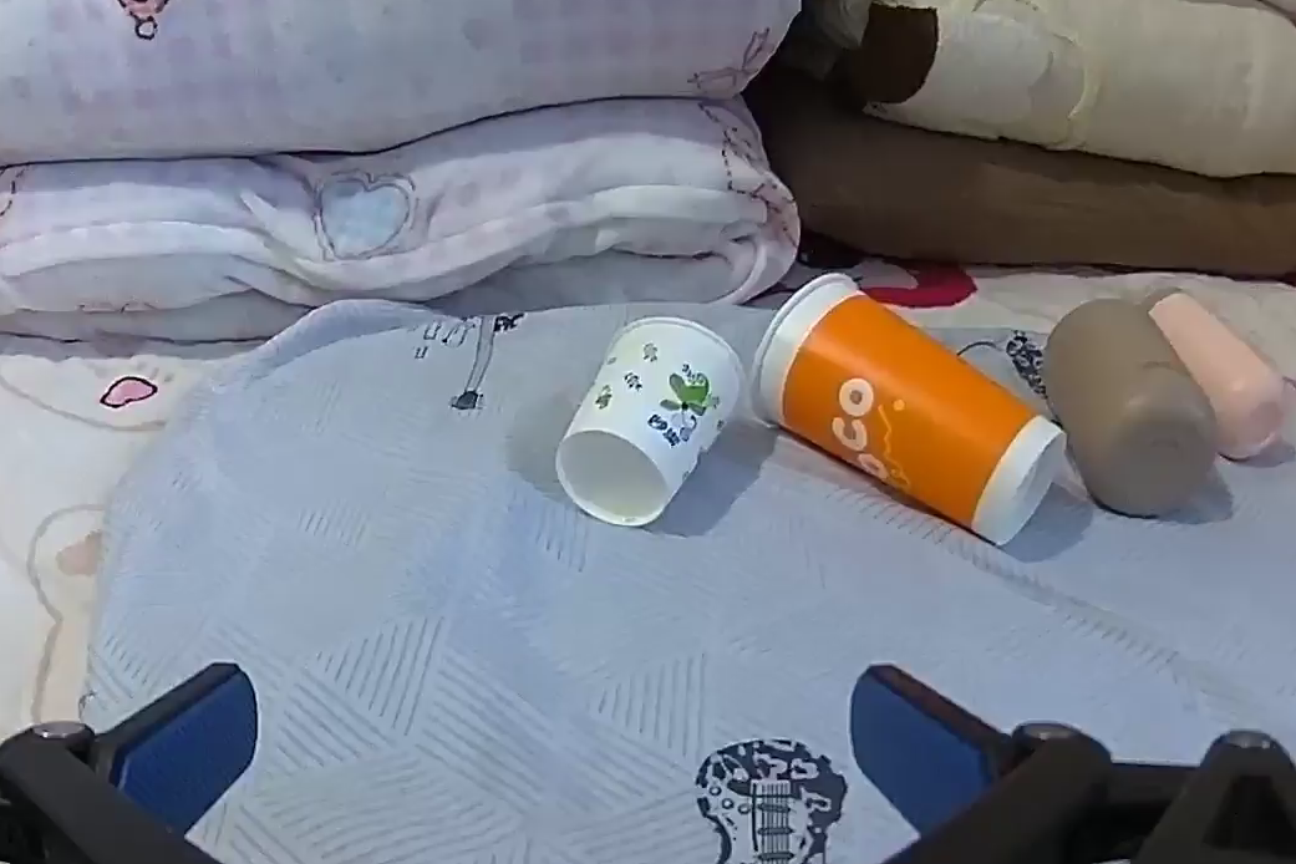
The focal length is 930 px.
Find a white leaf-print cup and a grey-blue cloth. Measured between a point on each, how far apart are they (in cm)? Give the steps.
White leaf-print cup: pixel (660, 399), depth: about 39.1 cm
Grey-blue cloth: pixel (522, 712), depth: about 31.7 cm
Difference in the image plane: about 12.7 cm
Depth difference = 39.1 - 31.7 = 7.4 cm
Straight-line distance = sqrt(difference in the image plane^2 + depth difference^2) = sqrt(12.7^2 + 7.4^2) = 14.7 cm
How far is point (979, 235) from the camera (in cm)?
65.0
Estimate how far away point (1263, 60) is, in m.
0.545
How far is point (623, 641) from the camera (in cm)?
34.8
